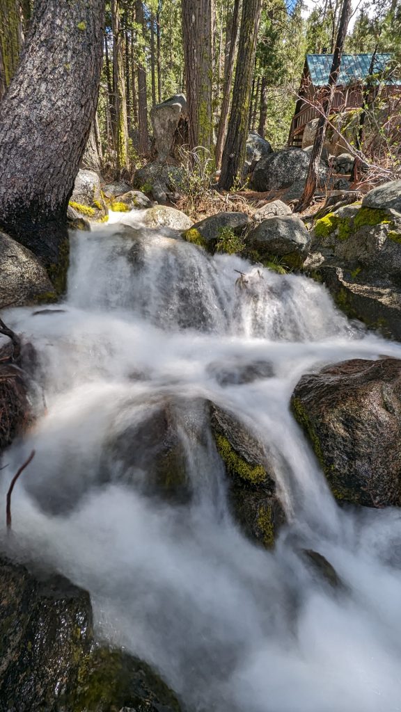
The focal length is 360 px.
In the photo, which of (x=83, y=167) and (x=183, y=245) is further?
(x=83, y=167)

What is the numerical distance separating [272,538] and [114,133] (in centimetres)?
1439

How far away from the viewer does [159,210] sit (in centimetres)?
755

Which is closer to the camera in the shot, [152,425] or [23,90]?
[152,425]

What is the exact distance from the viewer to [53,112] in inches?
172

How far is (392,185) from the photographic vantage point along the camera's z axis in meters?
6.16

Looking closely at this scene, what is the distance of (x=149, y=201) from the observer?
9.04 meters

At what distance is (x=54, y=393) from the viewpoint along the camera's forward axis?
11.8 ft

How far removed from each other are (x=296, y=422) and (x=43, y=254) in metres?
3.96

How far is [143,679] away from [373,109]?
35.6 feet

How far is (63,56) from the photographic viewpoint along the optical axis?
4.27 metres

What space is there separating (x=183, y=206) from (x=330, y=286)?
4.61 metres

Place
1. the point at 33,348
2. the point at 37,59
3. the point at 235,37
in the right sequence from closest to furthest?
the point at 33,348, the point at 37,59, the point at 235,37

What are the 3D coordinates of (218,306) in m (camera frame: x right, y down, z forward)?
(0.28, -0.78, 5.69)

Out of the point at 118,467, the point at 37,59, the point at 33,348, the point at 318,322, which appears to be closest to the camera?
the point at 118,467

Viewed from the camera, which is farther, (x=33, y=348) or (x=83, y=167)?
(x=83, y=167)

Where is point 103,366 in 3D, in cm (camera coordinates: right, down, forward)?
(-112, 12, 412)

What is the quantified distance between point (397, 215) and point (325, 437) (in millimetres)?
4495

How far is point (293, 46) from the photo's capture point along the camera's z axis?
53.5 ft

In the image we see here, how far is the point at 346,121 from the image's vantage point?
851 centimetres

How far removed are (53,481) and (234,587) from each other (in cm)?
152

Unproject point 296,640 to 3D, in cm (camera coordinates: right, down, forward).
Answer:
(57, 167, 210)

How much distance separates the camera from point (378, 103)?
874 cm
